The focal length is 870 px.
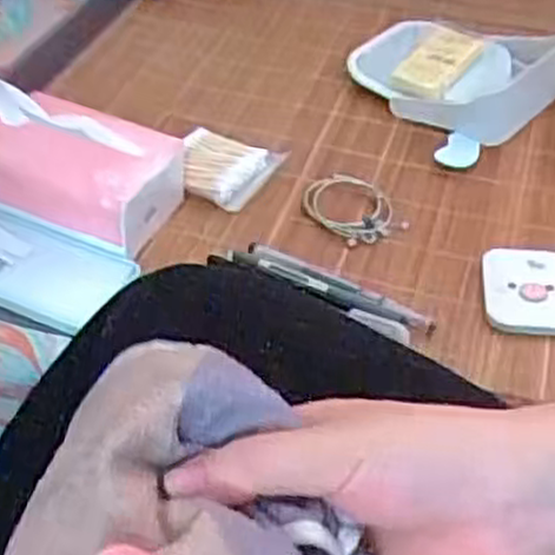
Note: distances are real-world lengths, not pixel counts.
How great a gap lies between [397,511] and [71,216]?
425 mm

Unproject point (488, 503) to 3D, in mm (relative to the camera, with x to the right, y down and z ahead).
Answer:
(65, 70, 277)

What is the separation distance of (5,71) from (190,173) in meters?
0.267

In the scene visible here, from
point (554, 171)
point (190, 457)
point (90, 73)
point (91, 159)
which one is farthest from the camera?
point (90, 73)

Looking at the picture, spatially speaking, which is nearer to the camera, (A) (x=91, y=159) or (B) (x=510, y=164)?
(A) (x=91, y=159)

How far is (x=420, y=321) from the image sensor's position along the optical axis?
621 mm

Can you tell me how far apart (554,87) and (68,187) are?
0.471 m

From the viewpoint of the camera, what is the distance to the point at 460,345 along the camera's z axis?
2.014 feet

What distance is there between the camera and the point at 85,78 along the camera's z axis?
0.864m

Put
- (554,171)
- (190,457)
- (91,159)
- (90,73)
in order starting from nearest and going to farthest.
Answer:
(190,457), (91,159), (554,171), (90,73)

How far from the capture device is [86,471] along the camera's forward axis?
254mm

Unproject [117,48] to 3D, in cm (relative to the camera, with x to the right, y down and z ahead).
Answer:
(-16.5, -23.6, 87.6)

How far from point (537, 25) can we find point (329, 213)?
38.6 centimetres

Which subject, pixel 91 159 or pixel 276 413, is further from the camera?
pixel 91 159

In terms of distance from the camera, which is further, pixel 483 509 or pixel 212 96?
pixel 212 96

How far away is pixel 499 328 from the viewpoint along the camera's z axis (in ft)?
2.036

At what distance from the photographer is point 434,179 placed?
747 mm

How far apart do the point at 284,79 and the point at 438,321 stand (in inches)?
13.63

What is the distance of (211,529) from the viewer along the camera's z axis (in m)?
0.241

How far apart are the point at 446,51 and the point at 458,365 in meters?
0.368

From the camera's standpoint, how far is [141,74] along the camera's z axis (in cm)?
86.8

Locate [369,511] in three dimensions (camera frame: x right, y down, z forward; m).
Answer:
(0.028, 0.073, 0.277)

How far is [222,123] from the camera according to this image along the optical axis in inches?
31.18
